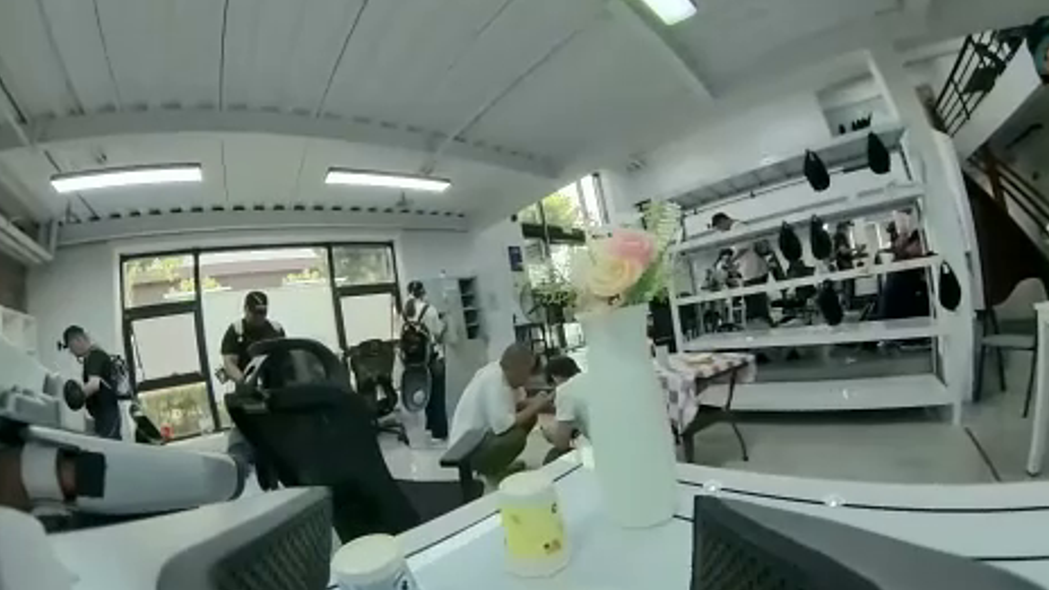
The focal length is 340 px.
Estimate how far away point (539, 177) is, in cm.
383.6
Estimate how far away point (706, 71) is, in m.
2.26
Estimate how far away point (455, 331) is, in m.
4.58
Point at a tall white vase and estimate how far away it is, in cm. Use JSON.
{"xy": [631, 439], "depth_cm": 33.2}
